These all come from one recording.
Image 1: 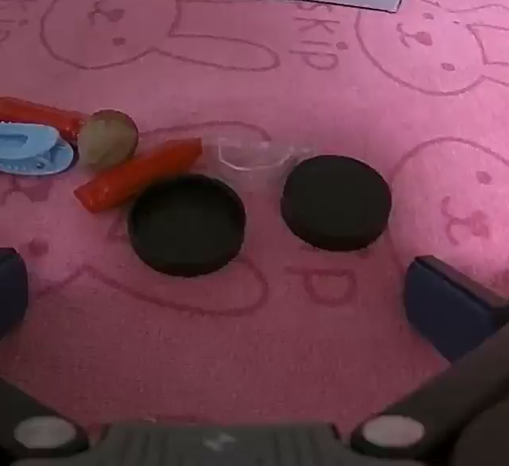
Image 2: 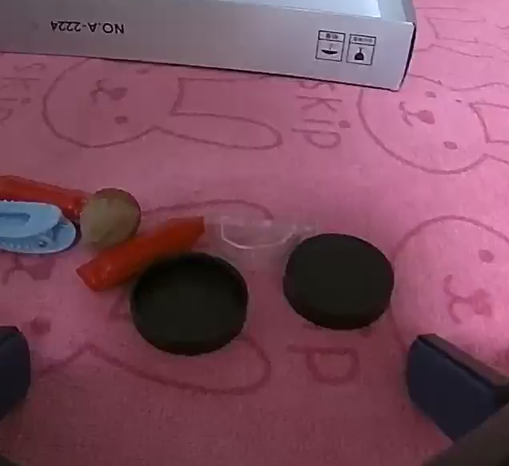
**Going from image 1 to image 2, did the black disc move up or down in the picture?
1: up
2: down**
2

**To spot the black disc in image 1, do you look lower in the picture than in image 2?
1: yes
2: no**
2

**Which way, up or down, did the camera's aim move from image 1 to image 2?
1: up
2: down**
1

